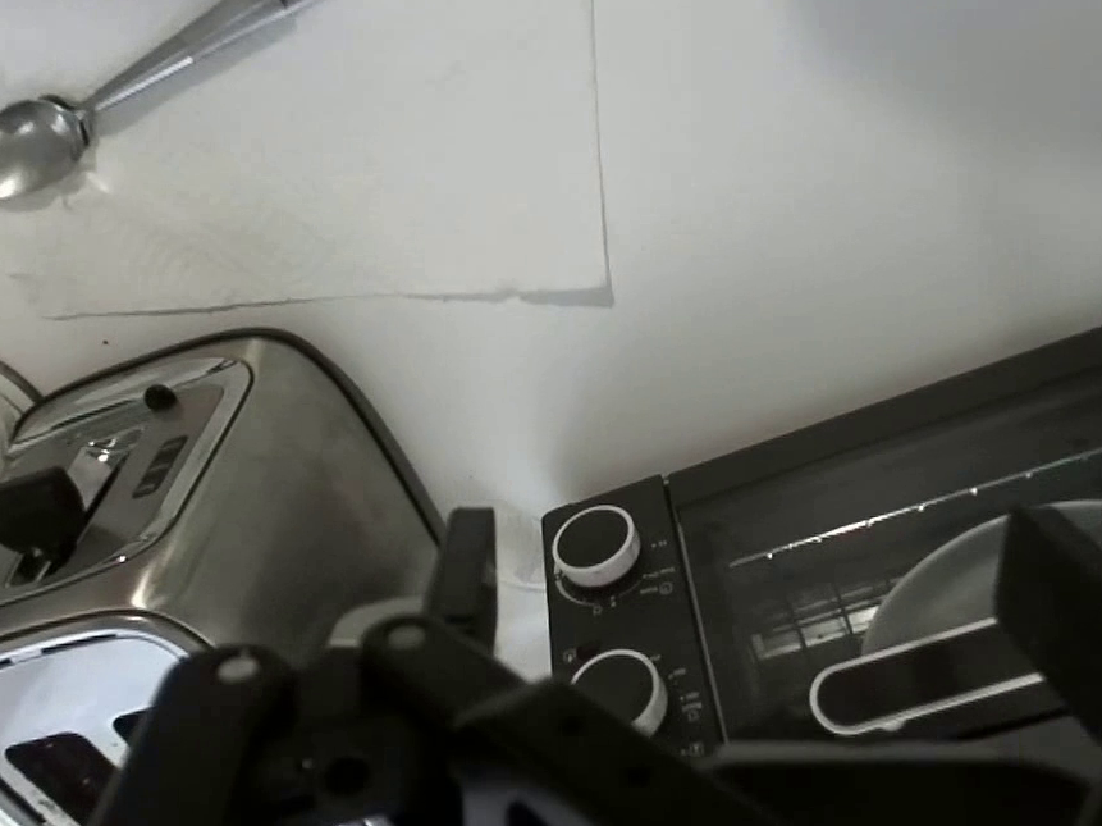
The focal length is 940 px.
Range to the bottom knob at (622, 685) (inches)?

Roughly 15.2 in.

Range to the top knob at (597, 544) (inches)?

Roughly 17.7 in.

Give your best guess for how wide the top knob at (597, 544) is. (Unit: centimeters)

Roughly 4.1 cm.

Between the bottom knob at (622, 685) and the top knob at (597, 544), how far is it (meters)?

Roughly 0.081 m.

